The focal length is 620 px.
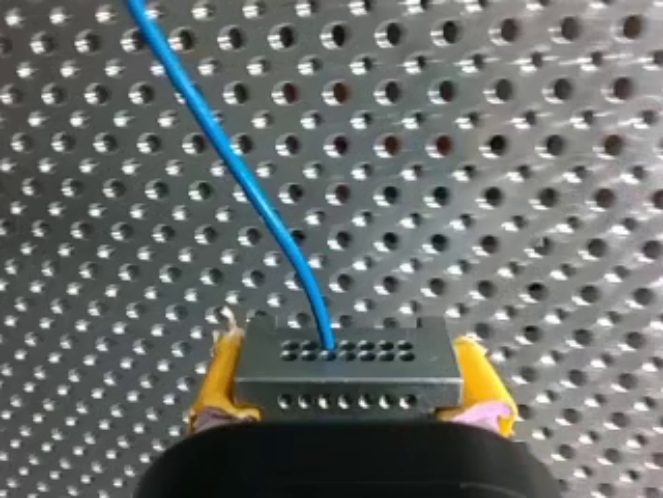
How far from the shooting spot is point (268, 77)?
24.3 centimetres

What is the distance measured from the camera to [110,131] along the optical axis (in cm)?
26.5

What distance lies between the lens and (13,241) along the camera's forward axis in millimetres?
298

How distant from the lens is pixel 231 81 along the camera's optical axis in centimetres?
24.6

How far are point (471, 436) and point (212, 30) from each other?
20.1 cm

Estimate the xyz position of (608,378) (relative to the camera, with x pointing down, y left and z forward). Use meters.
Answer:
(0.055, -0.117, 0.263)

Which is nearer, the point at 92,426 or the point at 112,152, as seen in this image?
the point at 112,152

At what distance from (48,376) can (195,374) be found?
8.4 centimetres

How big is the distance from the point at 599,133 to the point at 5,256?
0.268 m

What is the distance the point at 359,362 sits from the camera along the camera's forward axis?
11.4cm

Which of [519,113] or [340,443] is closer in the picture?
[340,443]

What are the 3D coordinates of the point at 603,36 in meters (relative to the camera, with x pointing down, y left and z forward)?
(-0.072, -0.093, 0.214)

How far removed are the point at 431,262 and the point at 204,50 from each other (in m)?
0.123

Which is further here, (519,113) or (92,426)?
(92,426)

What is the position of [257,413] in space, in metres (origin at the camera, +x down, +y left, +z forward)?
(0.030, 0.014, 0.114)

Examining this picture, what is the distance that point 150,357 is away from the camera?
0.309m

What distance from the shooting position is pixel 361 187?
9.93 inches

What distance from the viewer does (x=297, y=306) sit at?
28.1 cm

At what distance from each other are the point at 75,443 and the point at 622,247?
0.962ft

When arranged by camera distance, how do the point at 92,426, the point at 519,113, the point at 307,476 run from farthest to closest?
the point at 92,426 → the point at 519,113 → the point at 307,476

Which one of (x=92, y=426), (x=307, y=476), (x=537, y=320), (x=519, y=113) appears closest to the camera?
(x=307, y=476)

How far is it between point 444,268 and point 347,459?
0.609ft

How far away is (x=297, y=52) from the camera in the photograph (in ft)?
0.777
